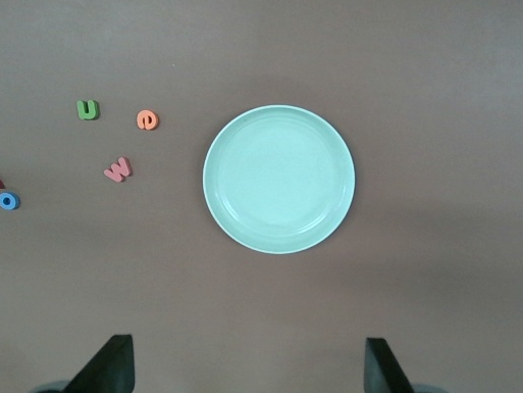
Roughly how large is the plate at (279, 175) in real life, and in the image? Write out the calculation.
Physical span ≈ 19.8 cm
Edges: (203, 179), (354, 179)
Span in the image = 354 - 203 = 151 px
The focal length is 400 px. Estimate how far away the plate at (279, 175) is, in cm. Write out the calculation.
Distance from the camera = focal length · physical span / span in the image = 400 · 19.8 / 151 = 52.5 cm
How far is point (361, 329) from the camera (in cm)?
59.5
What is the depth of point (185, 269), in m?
0.580
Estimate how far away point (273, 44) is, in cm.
49.9
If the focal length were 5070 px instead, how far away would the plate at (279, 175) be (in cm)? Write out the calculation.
Distance from the camera = focal length · physical span / span in the image = 5070 · 19.8 / 151 = 664.8 cm
